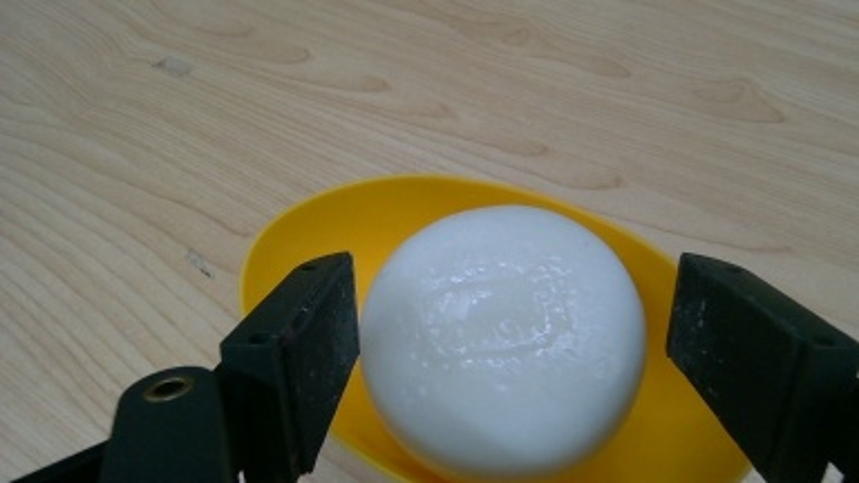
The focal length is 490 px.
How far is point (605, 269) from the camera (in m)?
0.108
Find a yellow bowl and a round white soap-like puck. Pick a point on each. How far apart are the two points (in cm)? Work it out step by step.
Yellow bowl: at (669, 463), depth ≈ 10.1 cm
Round white soap-like puck: at (502, 336), depth ≈ 10.3 cm
Difference in the image plane ≈ 4.4 cm
Depth difference = 10.3 - 10.1 = 0.2 cm
Distance = sqrt(difference in the image plane^2 + depth difference^2) = sqrt(4.4^2 + 0.2^2) = 4.4 cm
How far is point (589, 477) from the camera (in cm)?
11.1
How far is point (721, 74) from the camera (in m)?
0.218
